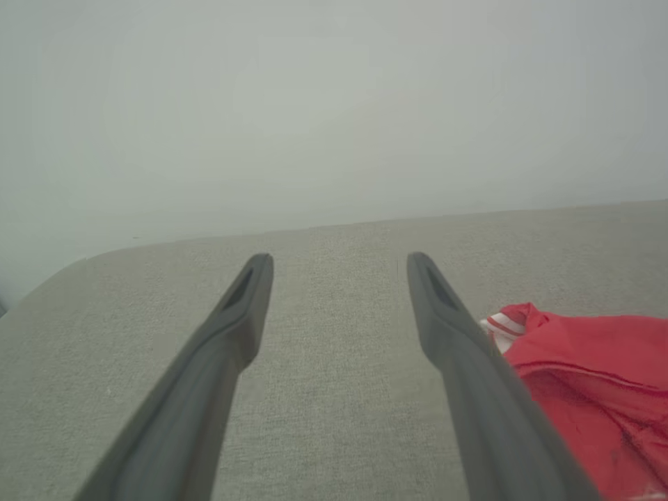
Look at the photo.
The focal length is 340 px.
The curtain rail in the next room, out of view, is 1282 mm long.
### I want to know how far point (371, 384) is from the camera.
About 9.5 inches.

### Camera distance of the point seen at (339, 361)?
About 10.2 inches.

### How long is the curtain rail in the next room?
1282 mm

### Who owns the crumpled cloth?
The photo can't tell.

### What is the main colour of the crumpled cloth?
The crumpled cloth is mainly red.

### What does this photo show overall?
Two gripper fingers reach out over a wide, fabric-like surface with a plain, pale background behind it. A crumpled piece of cloth lies on the right side, partly cut off by the edge of the photo.

